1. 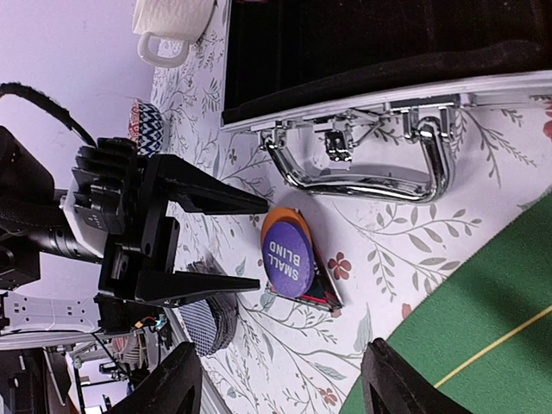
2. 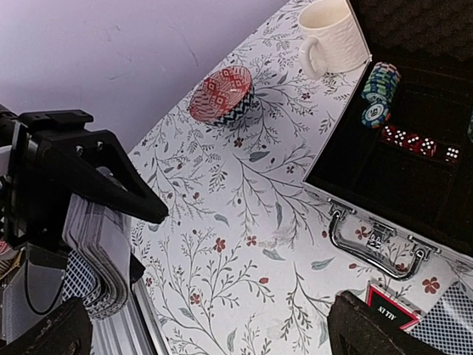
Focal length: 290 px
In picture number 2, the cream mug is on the right.
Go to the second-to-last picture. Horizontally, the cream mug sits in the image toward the left.
